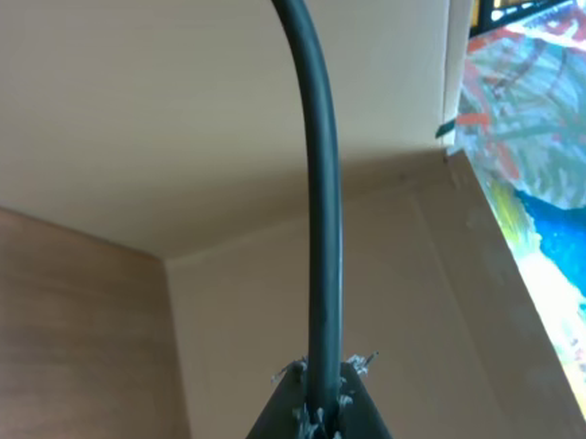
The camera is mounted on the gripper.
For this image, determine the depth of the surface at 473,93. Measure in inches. Its depth is about 98.5 in.
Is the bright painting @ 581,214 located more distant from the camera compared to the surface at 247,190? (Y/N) Y
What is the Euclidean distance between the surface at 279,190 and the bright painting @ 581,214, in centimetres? It's about 191.7 cm.
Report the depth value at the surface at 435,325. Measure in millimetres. The camera is 875 mm from the surface at 435,325.
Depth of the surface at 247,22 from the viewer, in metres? Depth: 0.500 m.
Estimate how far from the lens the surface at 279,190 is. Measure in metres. 0.925 m or so.
